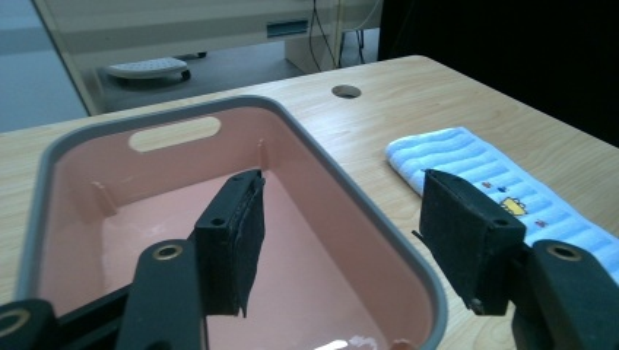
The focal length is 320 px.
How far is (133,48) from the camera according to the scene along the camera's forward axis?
1.226 metres

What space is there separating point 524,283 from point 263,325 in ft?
0.666

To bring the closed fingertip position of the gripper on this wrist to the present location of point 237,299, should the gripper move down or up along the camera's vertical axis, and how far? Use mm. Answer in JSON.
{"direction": "down", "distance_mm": 22}

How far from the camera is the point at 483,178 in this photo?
13.42 inches

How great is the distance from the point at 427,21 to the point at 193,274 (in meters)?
1.456

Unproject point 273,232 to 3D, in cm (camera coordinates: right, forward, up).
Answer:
(-3.4, 29.5, -5.3)

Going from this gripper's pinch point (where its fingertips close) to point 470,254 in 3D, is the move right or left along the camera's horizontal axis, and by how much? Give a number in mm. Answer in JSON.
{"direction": "right", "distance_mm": 29}

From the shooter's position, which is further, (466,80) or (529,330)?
(466,80)

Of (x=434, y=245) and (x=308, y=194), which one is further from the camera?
(x=308, y=194)

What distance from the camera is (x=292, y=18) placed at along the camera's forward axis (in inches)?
56.99

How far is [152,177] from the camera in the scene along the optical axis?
313mm

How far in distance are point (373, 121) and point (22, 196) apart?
42.0 cm

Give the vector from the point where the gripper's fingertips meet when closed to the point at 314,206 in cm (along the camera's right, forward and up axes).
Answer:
(-0.5, 16.6, -2.0)

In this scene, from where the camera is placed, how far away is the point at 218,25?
1.323 m

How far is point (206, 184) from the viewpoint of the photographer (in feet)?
1.114

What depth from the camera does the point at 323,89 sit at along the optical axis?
1.736 feet

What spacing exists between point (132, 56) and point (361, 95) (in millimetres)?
1116

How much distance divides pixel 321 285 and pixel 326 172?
0.091 meters

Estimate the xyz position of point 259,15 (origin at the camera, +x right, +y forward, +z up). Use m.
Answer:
(-0.221, 1.376, 0.698)

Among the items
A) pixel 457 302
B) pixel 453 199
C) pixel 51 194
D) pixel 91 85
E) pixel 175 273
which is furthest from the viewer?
pixel 91 85

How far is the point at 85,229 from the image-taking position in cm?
25.3

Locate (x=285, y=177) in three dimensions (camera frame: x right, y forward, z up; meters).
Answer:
(-0.025, 0.325, -0.002)

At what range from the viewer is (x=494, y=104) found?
20.15 inches

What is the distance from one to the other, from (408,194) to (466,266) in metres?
0.276

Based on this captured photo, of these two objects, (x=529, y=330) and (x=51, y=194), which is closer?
(x=529, y=330)

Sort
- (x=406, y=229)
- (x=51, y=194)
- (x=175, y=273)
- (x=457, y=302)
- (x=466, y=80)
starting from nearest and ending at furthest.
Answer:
1. (x=175, y=273)
2. (x=51, y=194)
3. (x=457, y=302)
4. (x=406, y=229)
5. (x=466, y=80)

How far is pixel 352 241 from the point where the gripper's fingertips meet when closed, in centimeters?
13.0
